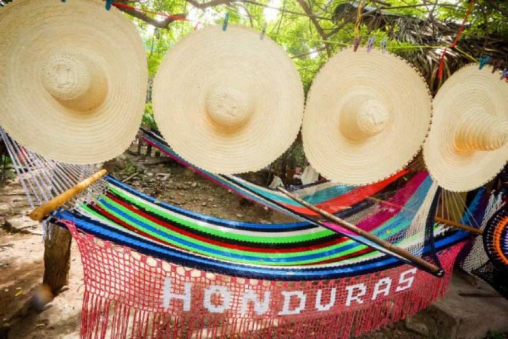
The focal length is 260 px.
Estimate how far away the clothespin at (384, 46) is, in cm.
136.6
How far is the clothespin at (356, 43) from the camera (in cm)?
133.2
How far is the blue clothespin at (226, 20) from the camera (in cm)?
120.2
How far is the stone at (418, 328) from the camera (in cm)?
250.6
